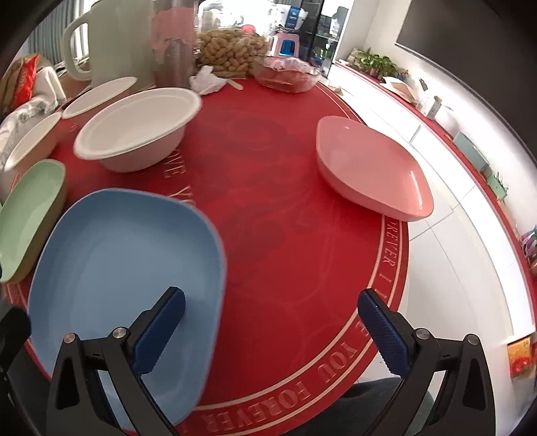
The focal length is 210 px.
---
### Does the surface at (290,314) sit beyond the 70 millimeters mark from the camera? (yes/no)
Yes

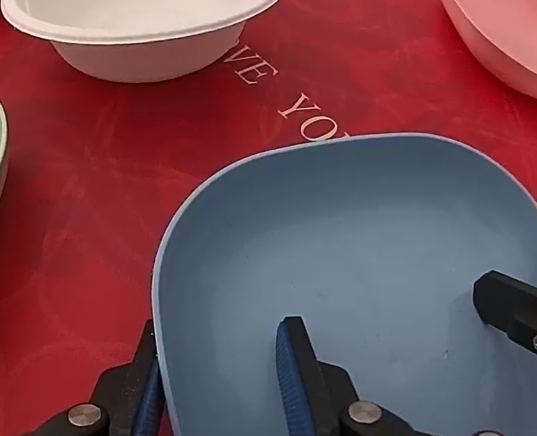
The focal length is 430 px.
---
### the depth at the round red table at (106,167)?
158 millimeters

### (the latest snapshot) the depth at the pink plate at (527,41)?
262 millimeters

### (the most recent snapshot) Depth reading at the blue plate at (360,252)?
145 millimeters

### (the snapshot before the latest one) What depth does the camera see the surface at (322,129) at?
197 millimeters

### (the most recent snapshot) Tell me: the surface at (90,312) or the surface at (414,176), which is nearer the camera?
The surface at (90,312)

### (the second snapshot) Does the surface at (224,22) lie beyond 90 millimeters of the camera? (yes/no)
Yes

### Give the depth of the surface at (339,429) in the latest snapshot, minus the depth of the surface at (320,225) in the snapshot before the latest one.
-89 millimeters

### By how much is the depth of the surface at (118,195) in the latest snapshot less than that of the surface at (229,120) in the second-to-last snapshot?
72 millimeters

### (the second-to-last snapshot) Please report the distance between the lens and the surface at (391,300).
140 millimeters

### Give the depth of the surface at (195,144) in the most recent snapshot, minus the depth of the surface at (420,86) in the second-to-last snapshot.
-762 millimeters

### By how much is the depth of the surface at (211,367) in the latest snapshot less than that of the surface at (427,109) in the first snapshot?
849 millimeters

